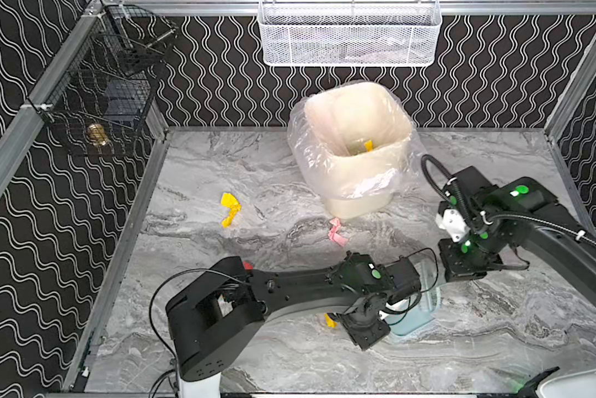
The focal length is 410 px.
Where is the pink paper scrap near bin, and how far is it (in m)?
(336, 224), 1.000 m
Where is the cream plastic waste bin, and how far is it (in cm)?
(360, 132), 104.0 cm
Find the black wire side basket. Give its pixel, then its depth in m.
(100, 102), 0.947 m
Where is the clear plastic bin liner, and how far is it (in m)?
(349, 141), 1.059 m
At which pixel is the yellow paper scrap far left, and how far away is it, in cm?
(227, 199), 105.9 cm
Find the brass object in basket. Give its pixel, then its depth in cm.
(96, 133), 83.4 cm
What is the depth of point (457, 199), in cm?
65.1
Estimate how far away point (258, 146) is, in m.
1.199
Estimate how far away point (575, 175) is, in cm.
116.0
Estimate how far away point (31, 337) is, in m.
0.745
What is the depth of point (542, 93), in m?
1.162
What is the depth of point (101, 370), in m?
0.820
